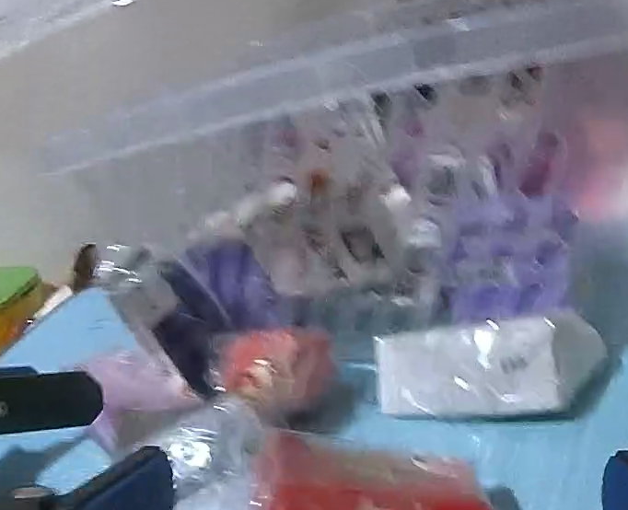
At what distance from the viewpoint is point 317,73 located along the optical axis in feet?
0.680

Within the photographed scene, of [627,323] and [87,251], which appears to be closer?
[627,323]

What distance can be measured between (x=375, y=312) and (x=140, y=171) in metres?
0.112

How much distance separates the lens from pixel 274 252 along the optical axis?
0.906 ft

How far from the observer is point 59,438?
31.4 centimetres

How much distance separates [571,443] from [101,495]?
0.503 ft

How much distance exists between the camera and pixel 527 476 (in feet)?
0.638

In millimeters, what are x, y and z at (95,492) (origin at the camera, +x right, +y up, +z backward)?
(-35, -37, -99)

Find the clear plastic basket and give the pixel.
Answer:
[360, 65]

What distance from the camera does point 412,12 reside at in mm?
374

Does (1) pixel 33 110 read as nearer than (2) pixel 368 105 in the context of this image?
No

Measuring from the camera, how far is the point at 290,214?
0.261 m

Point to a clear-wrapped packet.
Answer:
(213,461)

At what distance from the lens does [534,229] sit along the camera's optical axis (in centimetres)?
22.0

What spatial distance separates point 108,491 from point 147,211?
20.3 cm

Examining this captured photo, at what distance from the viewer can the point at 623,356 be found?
227 mm

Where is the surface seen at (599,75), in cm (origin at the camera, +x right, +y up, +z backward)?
(8.3, 5.4, -18.5)

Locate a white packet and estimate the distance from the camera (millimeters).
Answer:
(480,369), 220 millimeters

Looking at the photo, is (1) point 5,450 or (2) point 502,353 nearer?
(2) point 502,353

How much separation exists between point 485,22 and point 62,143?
0.620 ft
